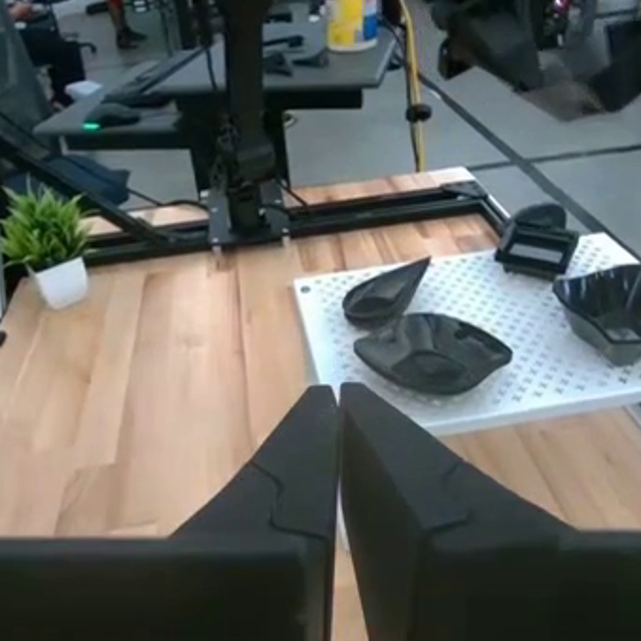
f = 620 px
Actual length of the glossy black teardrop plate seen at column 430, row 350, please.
It measures roughly 3.8 in.
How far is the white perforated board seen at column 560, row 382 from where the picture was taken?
The depth is 17.5 in.
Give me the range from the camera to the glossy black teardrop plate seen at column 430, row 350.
It's 17.6 in away.
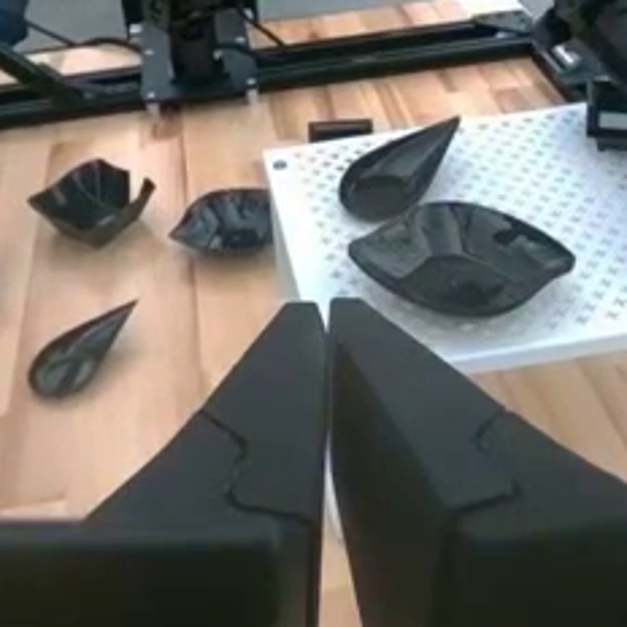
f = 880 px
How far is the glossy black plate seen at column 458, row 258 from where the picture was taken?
The depth is 17.5 in.
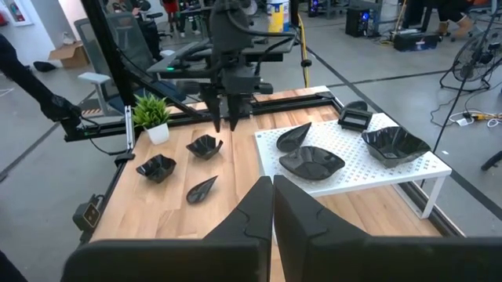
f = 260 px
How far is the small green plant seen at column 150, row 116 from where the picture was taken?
The depth is 31.0 in.
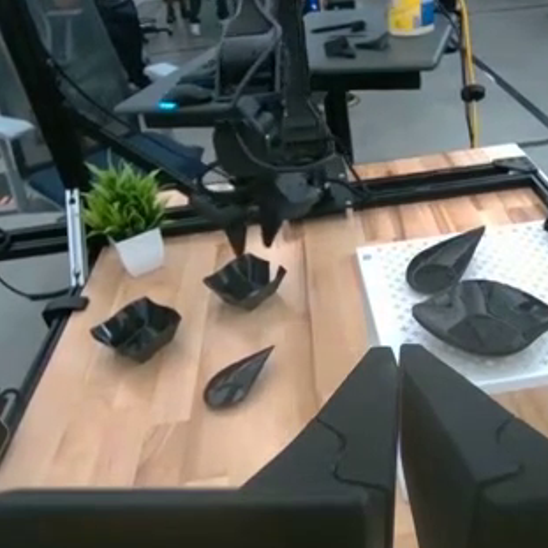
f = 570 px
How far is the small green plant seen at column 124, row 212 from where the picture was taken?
The depth is 31.0 in.
